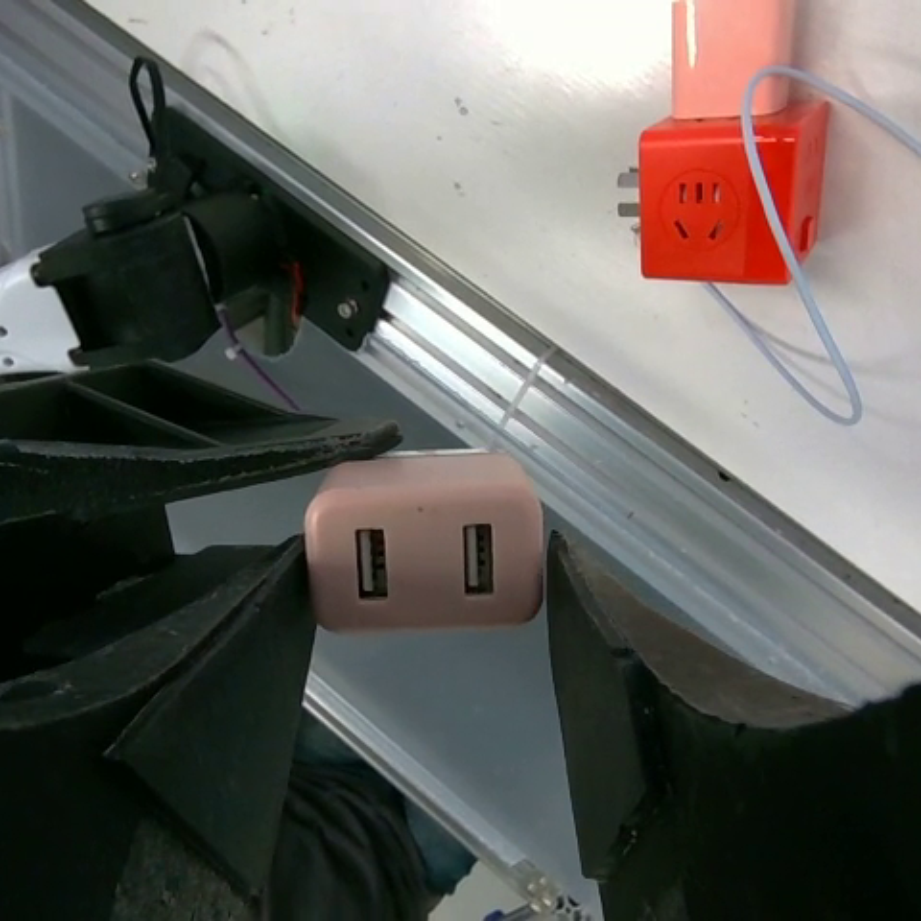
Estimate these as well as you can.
Out of the pink plug block located at (724, 39) and the red socket block located at (703, 215), the TCP is closer to the red socket block.
